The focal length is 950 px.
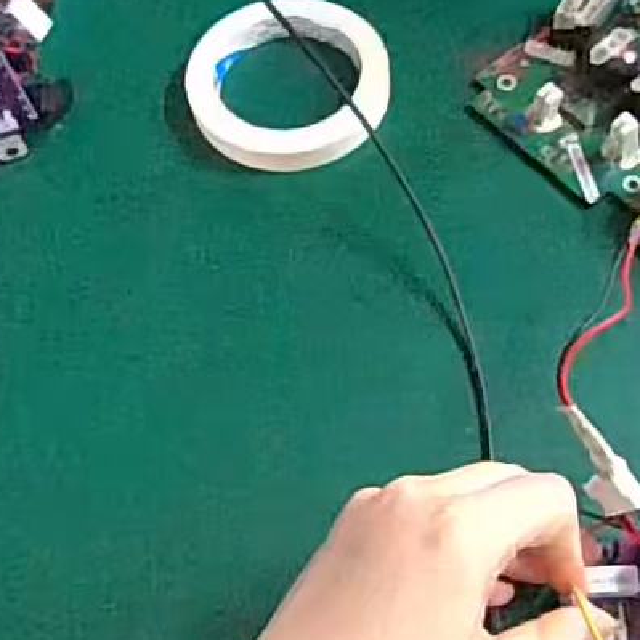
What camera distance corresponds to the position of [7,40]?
18.47 inches

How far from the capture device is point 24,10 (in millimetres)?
467

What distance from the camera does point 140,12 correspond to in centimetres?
55.7

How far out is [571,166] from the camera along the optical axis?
458 millimetres

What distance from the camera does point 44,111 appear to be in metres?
0.501

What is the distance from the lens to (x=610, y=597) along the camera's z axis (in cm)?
35.9

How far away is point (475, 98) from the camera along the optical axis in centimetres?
48.1

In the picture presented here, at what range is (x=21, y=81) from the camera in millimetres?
482

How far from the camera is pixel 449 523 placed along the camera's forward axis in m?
0.298
